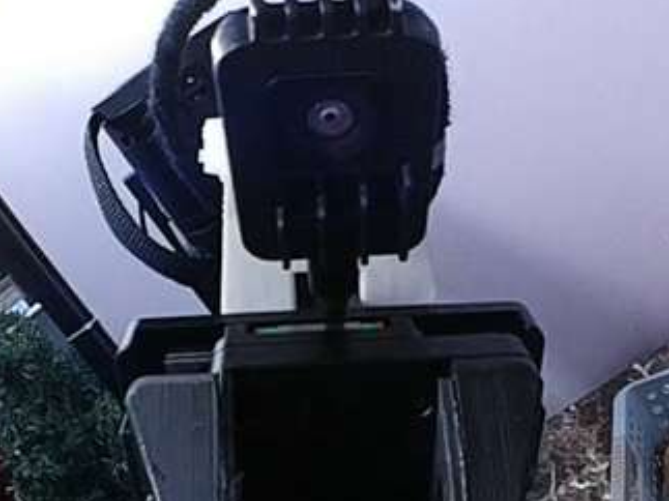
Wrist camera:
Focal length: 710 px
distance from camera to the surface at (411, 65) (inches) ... 4
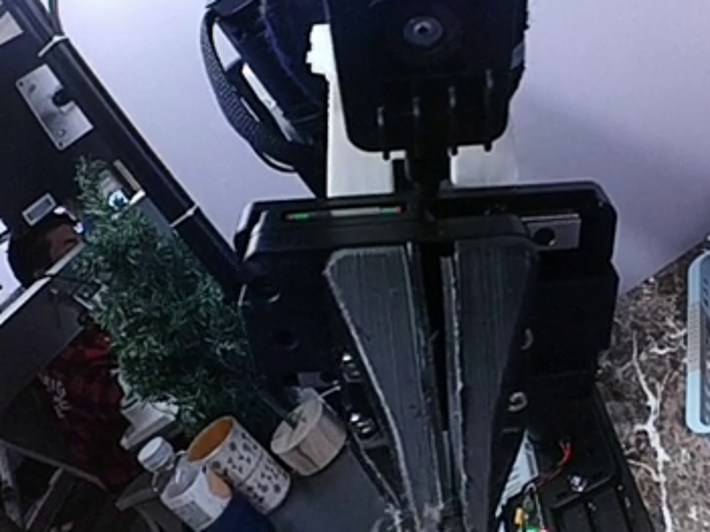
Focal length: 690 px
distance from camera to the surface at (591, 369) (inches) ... 7
